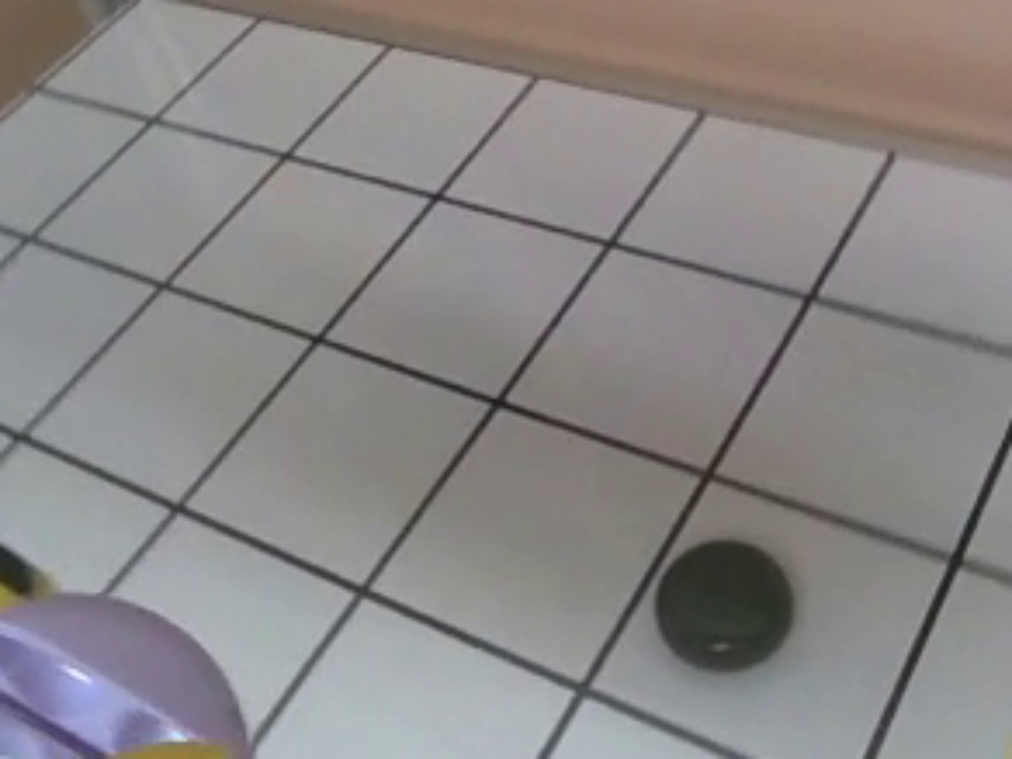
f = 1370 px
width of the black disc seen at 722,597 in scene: 5 cm
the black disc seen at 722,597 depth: 48 cm
